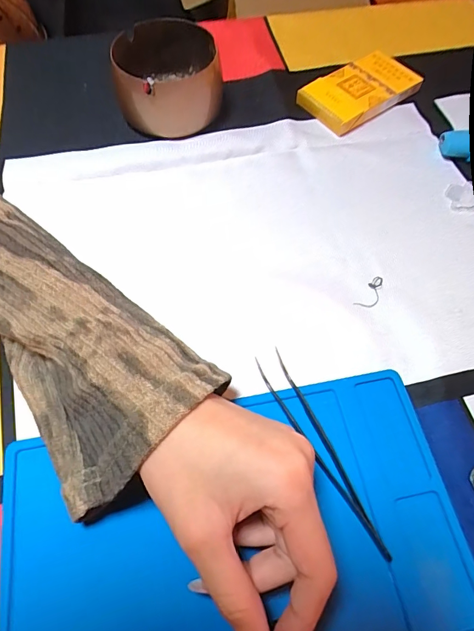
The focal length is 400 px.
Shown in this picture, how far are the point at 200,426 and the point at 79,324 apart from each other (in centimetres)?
7.8

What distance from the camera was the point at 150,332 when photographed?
0.690 ft

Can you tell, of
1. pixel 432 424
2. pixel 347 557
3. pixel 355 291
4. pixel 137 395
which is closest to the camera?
pixel 137 395

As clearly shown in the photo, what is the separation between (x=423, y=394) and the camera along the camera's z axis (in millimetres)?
239

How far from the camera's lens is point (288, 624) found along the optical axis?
0.523ft

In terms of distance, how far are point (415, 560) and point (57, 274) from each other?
0.235 metres

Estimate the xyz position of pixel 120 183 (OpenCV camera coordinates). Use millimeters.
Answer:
(-94, -107, 323)

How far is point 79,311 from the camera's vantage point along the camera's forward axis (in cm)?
19.9

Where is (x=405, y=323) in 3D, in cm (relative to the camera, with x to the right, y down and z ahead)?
(10.9, 0.6, 26.0)

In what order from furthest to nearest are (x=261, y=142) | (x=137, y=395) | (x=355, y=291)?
(x=261, y=142) > (x=355, y=291) > (x=137, y=395)

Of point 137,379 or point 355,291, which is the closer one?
point 137,379

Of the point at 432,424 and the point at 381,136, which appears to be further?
the point at 381,136

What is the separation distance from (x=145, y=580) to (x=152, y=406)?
0.304ft

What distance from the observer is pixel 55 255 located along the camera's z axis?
0.738 ft

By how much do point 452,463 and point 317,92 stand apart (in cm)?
30.4

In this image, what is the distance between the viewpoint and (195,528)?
16.4 cm

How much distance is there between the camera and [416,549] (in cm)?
20.2

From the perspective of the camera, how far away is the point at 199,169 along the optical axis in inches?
12.59

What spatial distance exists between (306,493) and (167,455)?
0.060m

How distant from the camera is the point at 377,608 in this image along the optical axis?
0.192 meters

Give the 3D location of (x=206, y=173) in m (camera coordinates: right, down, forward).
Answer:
(-0.024, -0.114, 0.320)

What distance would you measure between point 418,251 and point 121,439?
23.5 centimetres

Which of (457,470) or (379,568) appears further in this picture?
(457,470)
